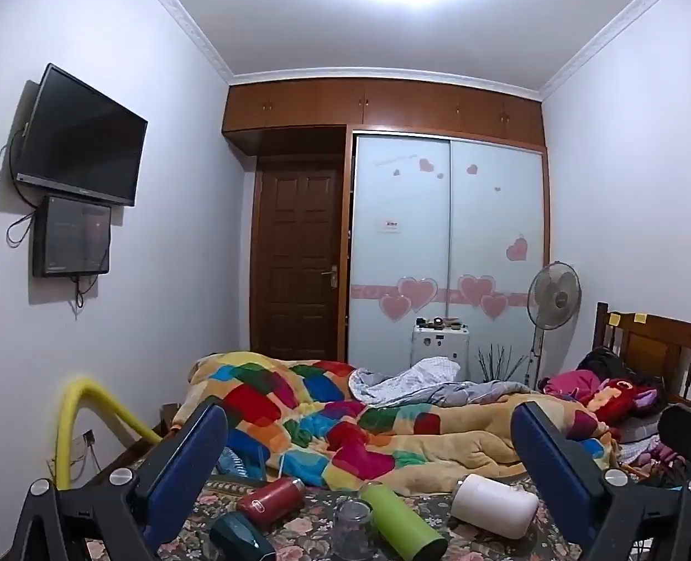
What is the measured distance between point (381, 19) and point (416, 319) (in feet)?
6.735

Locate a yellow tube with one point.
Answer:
(67, 414)

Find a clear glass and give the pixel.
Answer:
[352,529]

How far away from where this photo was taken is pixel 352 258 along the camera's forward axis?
2402 mm

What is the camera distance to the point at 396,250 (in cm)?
237.1

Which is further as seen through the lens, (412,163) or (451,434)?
(412,163)

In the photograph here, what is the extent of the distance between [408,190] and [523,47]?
1364 mm

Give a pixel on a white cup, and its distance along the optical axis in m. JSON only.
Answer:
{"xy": [495, 504], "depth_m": 0.392}

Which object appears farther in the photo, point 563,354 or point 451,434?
point 563,354

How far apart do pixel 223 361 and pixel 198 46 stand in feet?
6.767

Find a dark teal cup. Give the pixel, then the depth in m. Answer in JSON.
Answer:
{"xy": [243, 544], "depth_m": 0.342}

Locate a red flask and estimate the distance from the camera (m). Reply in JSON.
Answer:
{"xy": [271, 499], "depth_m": 0.456}

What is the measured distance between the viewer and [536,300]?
177.0 centimetres

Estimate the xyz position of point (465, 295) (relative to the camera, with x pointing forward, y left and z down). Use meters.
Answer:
(2.318, -0.850, 0.103)

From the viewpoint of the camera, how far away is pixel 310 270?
3022 mm

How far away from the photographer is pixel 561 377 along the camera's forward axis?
138.8cm

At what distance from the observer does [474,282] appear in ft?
7.582

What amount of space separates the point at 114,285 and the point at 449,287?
2.084m

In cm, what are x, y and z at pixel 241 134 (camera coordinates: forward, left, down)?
(248.1, 84.3, -118.2)

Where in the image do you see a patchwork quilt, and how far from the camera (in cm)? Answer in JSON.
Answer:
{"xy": [368, 421], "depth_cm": 99.0}

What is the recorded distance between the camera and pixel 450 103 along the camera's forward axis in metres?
2.278

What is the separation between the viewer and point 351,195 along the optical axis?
7.777ft

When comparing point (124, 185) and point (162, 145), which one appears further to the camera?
point (162, 145)
